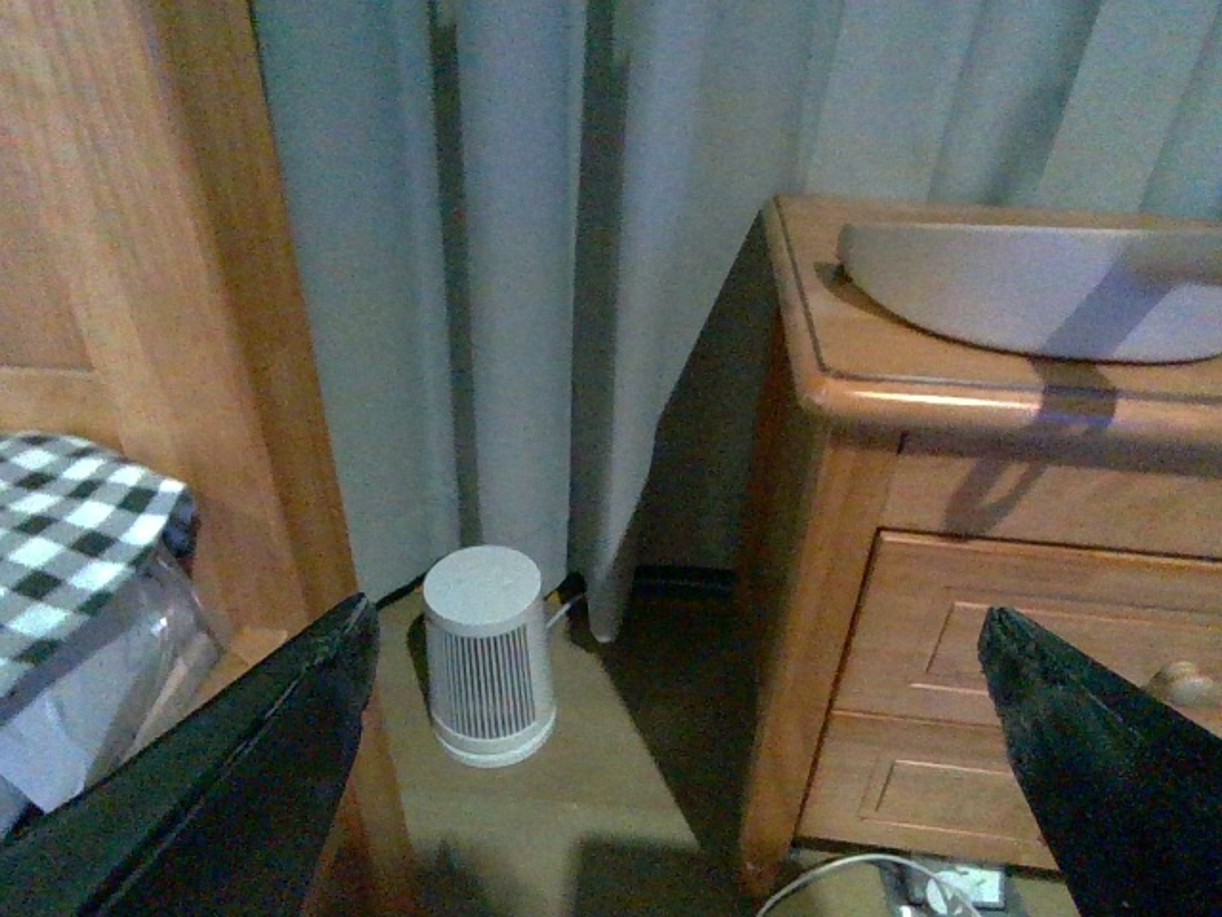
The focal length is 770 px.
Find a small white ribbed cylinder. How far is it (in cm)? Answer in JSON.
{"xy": [487, 656], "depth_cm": 70.6}
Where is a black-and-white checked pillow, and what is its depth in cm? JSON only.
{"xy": [77, 545], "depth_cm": 27.1}
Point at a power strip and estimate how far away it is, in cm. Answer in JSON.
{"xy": [955, 889], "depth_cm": 61.9}
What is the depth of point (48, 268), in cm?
27.7
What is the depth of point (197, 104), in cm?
24.8
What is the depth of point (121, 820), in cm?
6.3
